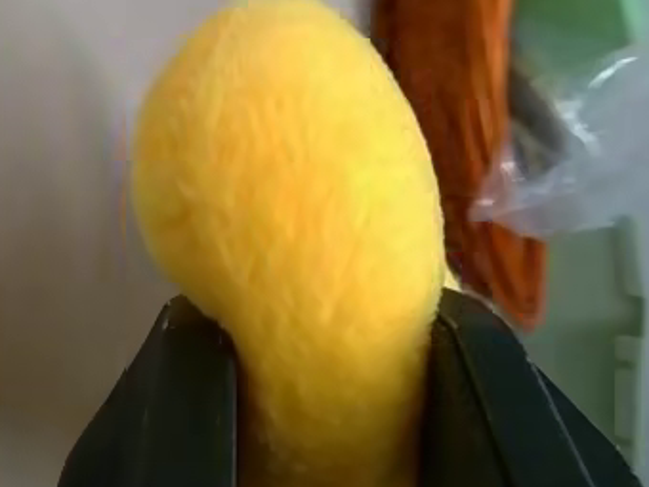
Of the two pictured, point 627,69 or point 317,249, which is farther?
point 627,69

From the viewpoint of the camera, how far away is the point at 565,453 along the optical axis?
66mm

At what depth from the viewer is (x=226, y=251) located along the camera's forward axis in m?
0.072

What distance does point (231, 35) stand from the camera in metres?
0.077

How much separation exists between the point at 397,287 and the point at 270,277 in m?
0.013

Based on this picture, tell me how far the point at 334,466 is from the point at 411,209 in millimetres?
27

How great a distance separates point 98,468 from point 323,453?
24 millimetres

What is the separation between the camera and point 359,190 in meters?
0.073

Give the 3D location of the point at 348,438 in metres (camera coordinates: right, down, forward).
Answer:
(0.002, 0.020, 0.076)

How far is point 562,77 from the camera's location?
336 mm

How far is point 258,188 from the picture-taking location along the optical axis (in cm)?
7.1

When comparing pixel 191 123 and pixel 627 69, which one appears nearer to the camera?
pixel 191 123

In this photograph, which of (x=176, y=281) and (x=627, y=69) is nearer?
(x=176, y=281)

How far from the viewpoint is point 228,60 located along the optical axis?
7.4 cm

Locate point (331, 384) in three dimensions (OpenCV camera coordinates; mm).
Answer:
(1, 14, 73)

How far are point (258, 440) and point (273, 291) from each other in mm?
16

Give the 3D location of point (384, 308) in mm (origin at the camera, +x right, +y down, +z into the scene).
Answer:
(6, 6, 74)

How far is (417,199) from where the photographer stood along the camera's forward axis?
0.079 m

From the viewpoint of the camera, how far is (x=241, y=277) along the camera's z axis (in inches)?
2.82

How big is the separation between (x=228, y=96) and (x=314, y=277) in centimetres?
1.9

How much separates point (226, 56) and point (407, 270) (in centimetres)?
2.8
